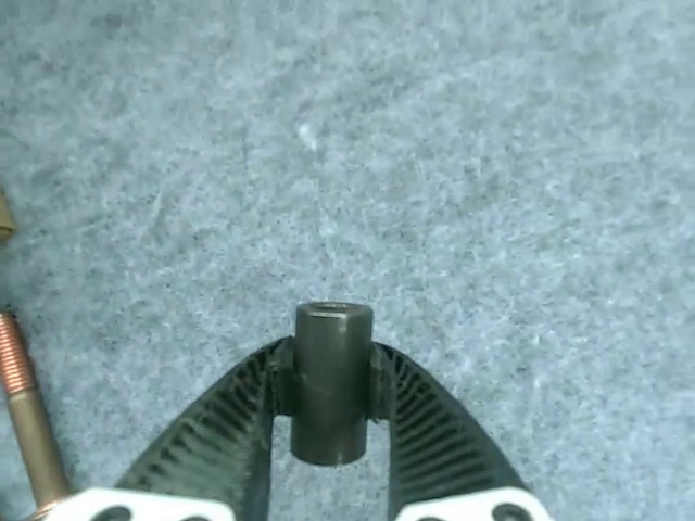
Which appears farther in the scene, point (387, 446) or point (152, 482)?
point (387, 446)

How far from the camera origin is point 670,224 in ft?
0.487

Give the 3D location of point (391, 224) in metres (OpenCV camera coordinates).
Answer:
(0.010, -0.012, 0.157)

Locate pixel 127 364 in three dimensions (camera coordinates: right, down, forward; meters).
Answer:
(-0.078, 0.035, 0.165)

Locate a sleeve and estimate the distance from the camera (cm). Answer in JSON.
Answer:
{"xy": [332, 390], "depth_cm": 11.3}

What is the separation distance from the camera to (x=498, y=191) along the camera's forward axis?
0.505 ft

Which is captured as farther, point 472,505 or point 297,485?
point 297,485

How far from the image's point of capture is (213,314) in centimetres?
16.2

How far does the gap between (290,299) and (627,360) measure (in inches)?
4.15

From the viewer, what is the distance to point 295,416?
117mm

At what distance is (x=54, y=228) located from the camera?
16.9cm

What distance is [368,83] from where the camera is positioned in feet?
0.522

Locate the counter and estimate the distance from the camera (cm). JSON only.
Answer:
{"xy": [490, 162], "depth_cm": 15.5}

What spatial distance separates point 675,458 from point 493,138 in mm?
111

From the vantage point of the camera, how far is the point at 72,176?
169 mm

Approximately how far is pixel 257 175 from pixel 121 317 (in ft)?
0.218

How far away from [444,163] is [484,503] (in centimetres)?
10.7

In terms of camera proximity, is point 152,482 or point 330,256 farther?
point 330,256

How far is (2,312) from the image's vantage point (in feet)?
0.546
